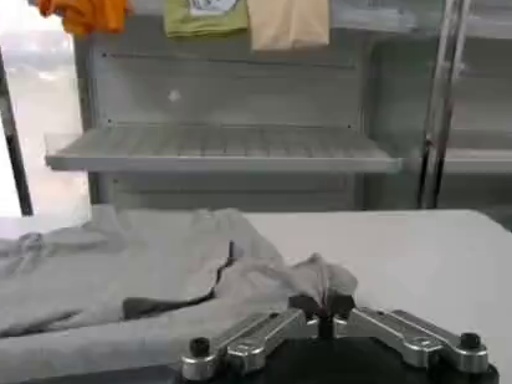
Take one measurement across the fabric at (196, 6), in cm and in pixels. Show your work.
True span ~ 18.0 cm
Opposite edges: (164, 8), (244, 4)
Span in the image = sqrt((244 - 164)**2 + (8 - 4)**2) = 80 px
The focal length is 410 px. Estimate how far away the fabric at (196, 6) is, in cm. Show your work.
Distance from the camera = focal length * true span / span in the image = 410 * 18.0 / 80 = 92.2 cm
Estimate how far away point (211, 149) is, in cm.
111.5
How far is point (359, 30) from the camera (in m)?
1.040
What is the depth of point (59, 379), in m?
0.270
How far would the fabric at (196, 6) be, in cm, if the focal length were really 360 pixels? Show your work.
Distance from the camera = focal length * true span / span in the image = 360 * 18.0 / 80 = 81.0 cm
